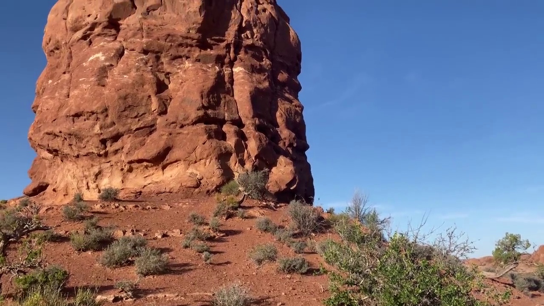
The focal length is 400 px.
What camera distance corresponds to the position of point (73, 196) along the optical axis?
1742 centimetres

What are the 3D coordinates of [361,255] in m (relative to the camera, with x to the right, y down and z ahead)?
(1.44, 1.65, 6.50)

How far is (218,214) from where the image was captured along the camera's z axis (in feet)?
46.5

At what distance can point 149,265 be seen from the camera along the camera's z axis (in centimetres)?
920

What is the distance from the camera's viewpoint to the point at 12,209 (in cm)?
1348

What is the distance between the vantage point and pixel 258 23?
2128cm

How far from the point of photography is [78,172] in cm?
1812

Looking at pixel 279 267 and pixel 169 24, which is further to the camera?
pixel 169 24

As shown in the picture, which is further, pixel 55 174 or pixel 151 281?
pixel 55 174

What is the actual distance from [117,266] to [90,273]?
2.25ft

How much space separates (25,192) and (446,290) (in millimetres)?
21296

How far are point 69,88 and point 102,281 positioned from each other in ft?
43.9

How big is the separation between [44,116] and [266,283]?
50.9 feet

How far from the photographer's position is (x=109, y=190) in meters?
15.1

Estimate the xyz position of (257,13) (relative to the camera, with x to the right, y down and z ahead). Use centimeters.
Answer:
(-77, -754, 2180)

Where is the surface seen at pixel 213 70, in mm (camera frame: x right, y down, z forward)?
(-2762, -3888, 19016)

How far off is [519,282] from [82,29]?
21.9 meters

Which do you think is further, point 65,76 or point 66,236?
point 65,76

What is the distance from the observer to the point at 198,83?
60.1 feet

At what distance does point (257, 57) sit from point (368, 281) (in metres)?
16.4

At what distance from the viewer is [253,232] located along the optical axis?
13258 mm

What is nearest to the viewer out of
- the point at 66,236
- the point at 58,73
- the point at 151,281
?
the point at 151,281

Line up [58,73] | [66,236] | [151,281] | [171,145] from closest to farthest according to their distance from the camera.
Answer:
[151,281], [66,236], [171,145], [58,73]
